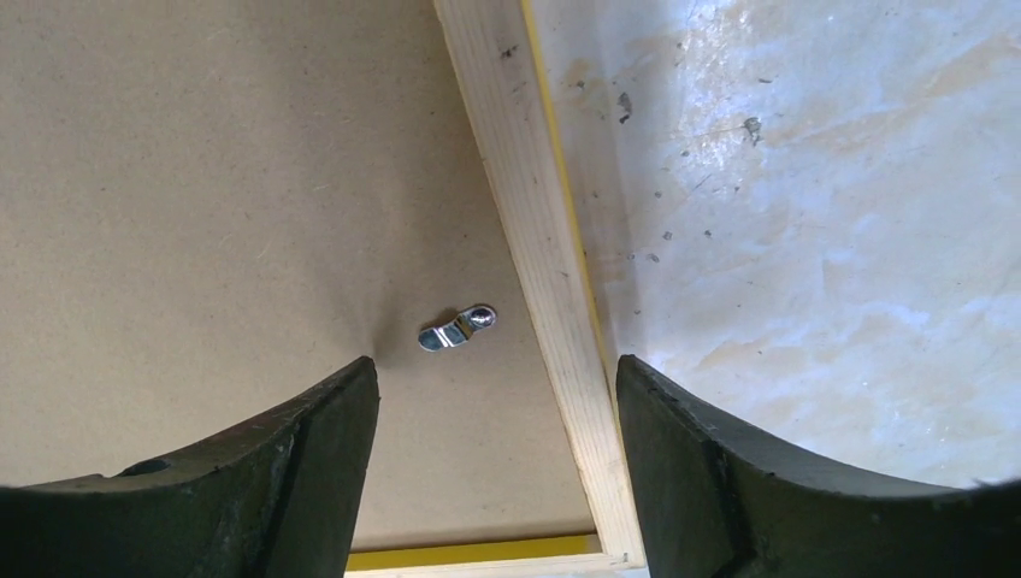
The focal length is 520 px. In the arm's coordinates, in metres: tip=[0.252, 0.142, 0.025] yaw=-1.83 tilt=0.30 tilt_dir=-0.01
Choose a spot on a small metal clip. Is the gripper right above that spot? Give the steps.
Small metal clip: at (444, 336)
Spot straight below the gripper: (500, 342)
Gap right in the picture ~ -0.016 m
Gap up in the picture ~ 0.002 m
Picture right, in the arm's axes = (cos(yaw), sin(yaw)) = (cos(-1.83), sin(-1.83)) = (-0.256, -0.967)
Picture up, in the arm's axes = (-sin(yaw), cos(yaw)) = (0.967, -0.256)
Move = gap right * picture right + gap up * picture up = -0.016 * (-0.256, -0.967) + 0.002 * (0.967, -0.256) = (0.006, 0.015) m
Target = tip + move = (0.252, 0.142) + (0.006, 0.015) = (0.258, 0.157) m
Length of the move = sqrt(0.006**2 + 0.015**2) = 0.016 m
Lined up (within 0.02 m)? 0.016 < 0.02, so yes
